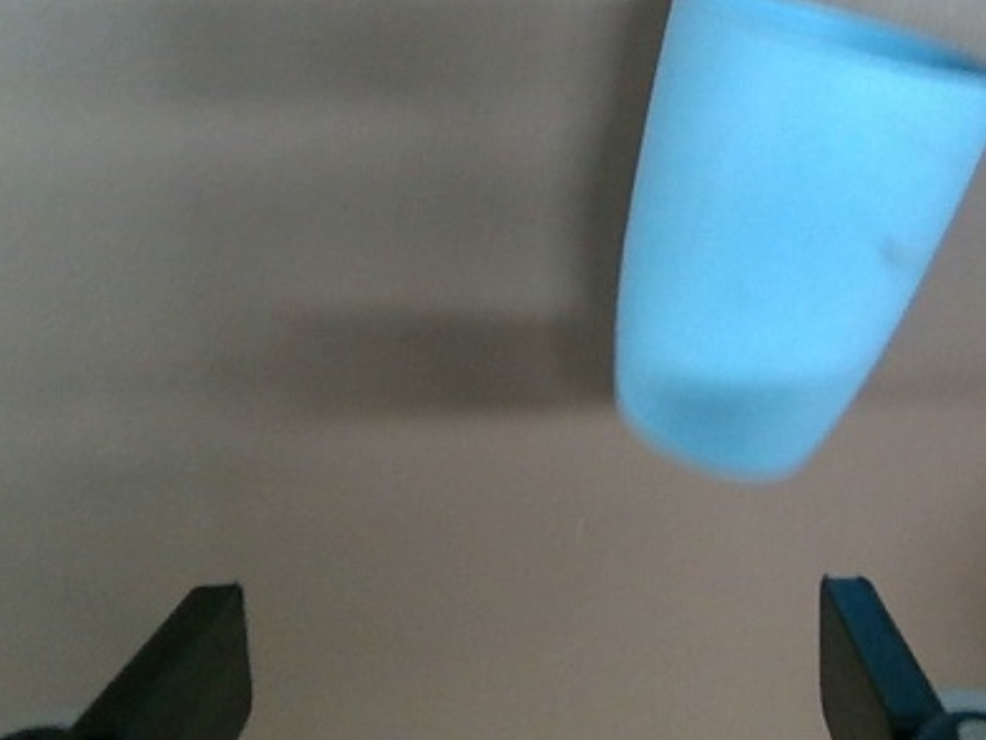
Q: Is the gripper's left side, from the camera's view, the side facing the cup near (796, 252)?
A: no
Q: To centre the cup near (796, 252) in the next shot, should the wrist yaw left or right?
A: right
